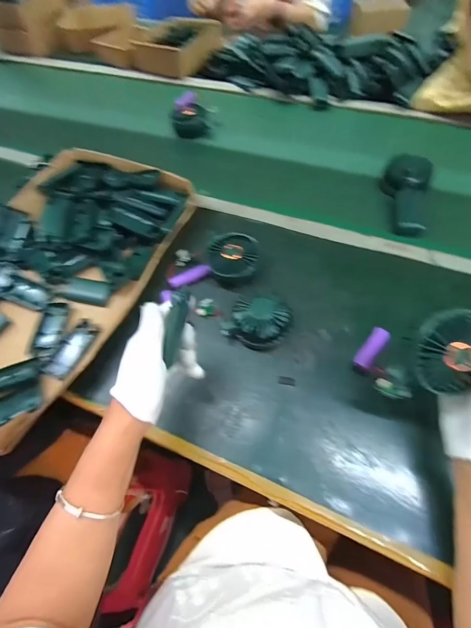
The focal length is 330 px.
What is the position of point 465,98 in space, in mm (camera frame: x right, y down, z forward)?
(496, -465, 708)

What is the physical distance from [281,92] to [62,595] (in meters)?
1.018

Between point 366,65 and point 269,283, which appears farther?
point 366,65

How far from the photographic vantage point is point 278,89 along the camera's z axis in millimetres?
824

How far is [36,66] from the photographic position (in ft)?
3.639

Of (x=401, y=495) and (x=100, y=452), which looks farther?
(x=401, y=495)

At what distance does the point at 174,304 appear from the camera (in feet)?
1.102

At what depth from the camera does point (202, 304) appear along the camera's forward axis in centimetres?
49.9

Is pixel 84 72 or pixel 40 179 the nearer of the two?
pixel 40 179

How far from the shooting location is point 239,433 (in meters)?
0.433

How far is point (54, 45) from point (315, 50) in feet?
2.874

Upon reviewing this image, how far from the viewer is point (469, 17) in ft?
2.204

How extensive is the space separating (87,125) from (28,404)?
1103mm

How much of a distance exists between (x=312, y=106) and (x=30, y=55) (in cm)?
99.0

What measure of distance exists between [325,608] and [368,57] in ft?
3.341

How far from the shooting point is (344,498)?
0.383m

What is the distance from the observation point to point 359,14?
2096 millimetres

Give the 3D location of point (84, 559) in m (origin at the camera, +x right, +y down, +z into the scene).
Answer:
(-0.148, 0.240, 0.321)

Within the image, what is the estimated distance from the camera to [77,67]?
112.0 centimetres

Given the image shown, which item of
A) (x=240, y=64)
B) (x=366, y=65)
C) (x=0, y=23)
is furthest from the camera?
(x=0, y=23)

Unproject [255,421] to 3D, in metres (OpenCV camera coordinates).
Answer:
(0.027, 0.144, 0.438)

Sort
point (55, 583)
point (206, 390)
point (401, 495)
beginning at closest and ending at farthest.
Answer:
point (55, 583) < point (401, 495) < point (206, 390)

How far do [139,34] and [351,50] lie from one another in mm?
638
